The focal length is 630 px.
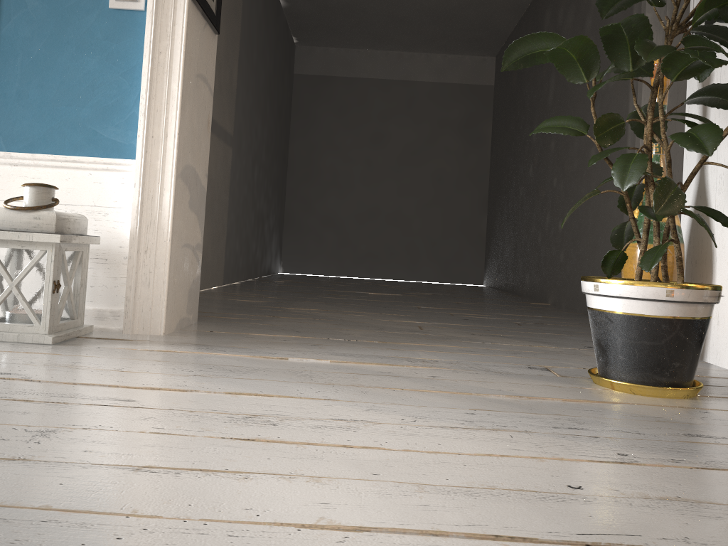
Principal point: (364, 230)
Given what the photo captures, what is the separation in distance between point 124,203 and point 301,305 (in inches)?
63.3

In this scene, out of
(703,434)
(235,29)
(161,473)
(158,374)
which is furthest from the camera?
(235,29)

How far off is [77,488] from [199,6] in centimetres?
188

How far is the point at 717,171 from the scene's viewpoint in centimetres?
232

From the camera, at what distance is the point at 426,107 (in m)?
8.25

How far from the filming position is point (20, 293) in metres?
1.86

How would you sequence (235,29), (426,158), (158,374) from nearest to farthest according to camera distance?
(158,374), (235,29), (426,158)

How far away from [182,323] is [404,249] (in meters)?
5.95

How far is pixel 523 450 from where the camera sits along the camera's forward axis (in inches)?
42.6

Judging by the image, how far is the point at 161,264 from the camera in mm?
2154

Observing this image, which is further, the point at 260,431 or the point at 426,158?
the point at 426,158

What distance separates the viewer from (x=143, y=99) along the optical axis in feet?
7.04

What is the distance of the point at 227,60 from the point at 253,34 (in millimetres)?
989

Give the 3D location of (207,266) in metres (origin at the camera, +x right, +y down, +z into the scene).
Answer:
(-1.10, 0.26, 4.42)

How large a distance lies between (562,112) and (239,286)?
297 centimetres

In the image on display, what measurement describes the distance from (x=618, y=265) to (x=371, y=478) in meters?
1.27

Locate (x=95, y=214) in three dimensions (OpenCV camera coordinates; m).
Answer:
(-0.93, -0.05, 2.19)

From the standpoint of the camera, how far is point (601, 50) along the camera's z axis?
4.32 metres

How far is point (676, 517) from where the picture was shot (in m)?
0.82

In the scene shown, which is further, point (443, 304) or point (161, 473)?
point (443, 304)

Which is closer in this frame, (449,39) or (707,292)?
(707,292)

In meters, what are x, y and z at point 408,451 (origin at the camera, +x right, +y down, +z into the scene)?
(0.07, 0.37, 1.04)

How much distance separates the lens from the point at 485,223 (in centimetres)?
818
